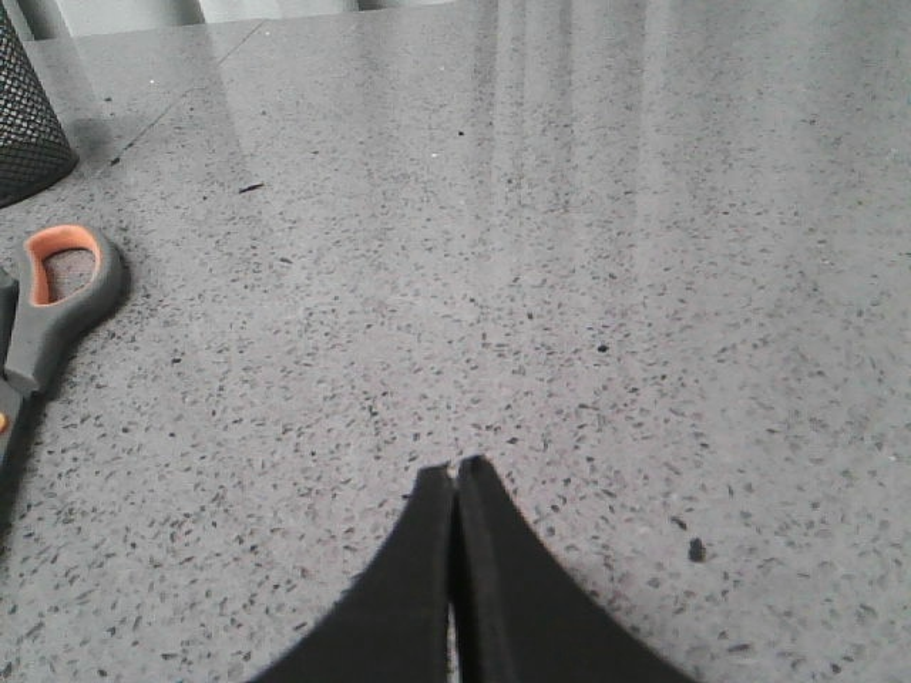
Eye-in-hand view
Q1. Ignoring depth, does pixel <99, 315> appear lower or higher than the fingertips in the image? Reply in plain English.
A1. In the image, pixel <99, 315> appears higher than the fingertips.

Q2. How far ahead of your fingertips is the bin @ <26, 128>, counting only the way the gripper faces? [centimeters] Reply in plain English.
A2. Depth-wise, along the approach, the bin @ <26, 128> lies in front of the fingers by 25.3 centimeters.

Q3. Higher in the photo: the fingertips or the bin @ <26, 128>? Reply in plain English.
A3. In the photo, the bin @ <26, 128> appears higher than the fingertips.

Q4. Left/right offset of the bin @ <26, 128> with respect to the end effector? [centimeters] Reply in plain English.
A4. Measured sideways from the fingers, the position of the bin @ <26, 128> is 20.5 centimeters left.

